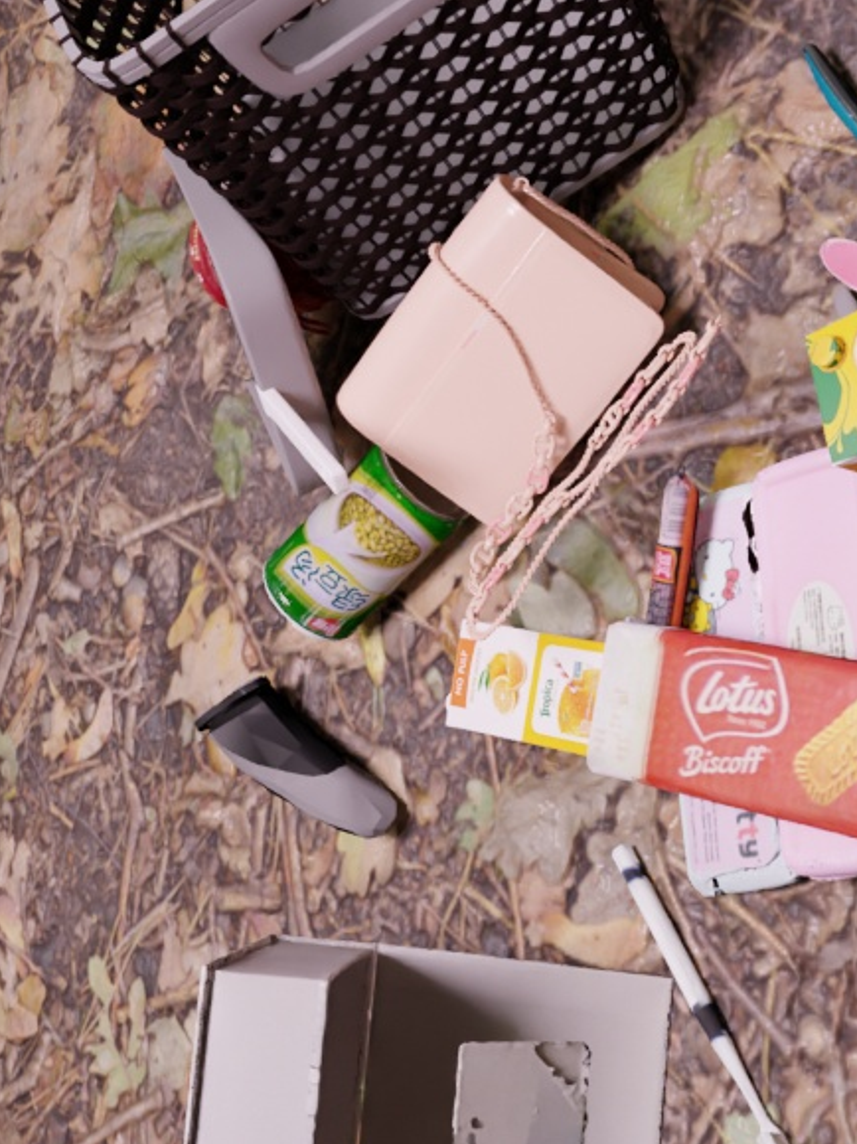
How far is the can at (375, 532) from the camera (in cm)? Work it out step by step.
Endpoints: (421, 481), (289, 621)
Real size ~ 11.1 cm
Size in the image = sqrt((421 - 289)**2 + (621 - 481)**2) = 192 px
Focal length ~ 1810 px
Distance from the camera = focal length * real size / size in the image = 1810 * 11.1 / 192 = 104.6 cm
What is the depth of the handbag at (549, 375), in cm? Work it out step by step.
Endpoints: (716, 322), (466, 630)
Real size ~ 19.7 cm
Size in the image = sqrt((716 - 466)**2 + (630 - 322)**2) = 397 px
Distance from the camera = focal length * real size / size in the image = 1810 * 19.7 / 397 = 89.8 cm
